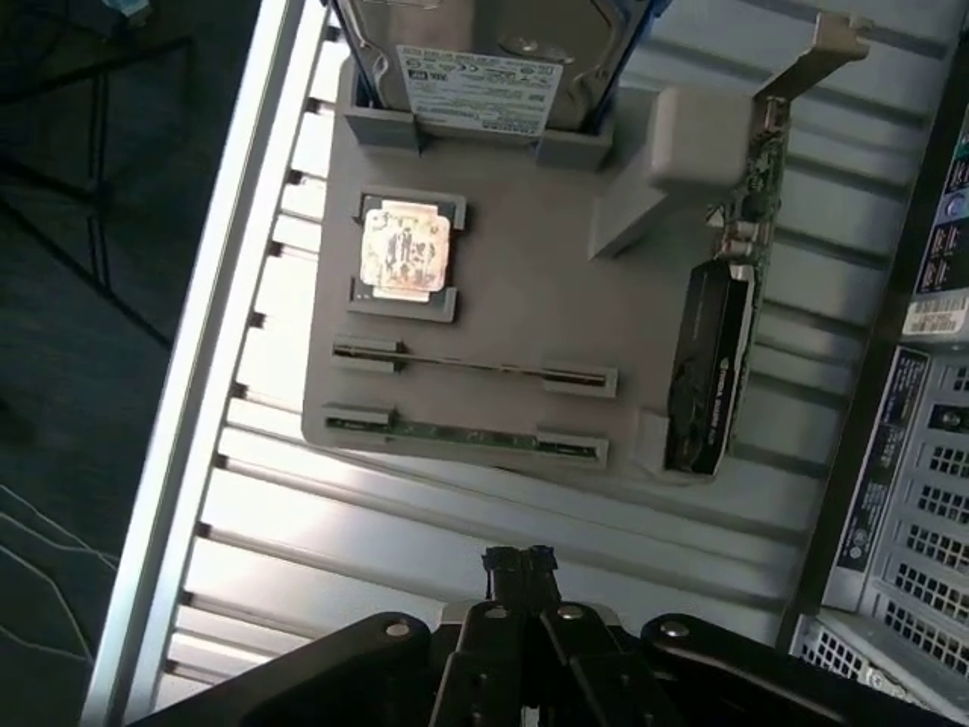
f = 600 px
Measured side to side, is the square silver processor chip @ (405, 249) larger than 7.6 cm?
Options: No | Yes
No
Range to the hard drive @ (492, 67)?
Options: 15.6 cm | 22.3 cm
22.3 cm
How far do you reckon the square silver processor chip @ (405, 249) is from the hard drive @ (492, 67)?
Options: 10.3 cm | 17.6 cm
10.3 cm
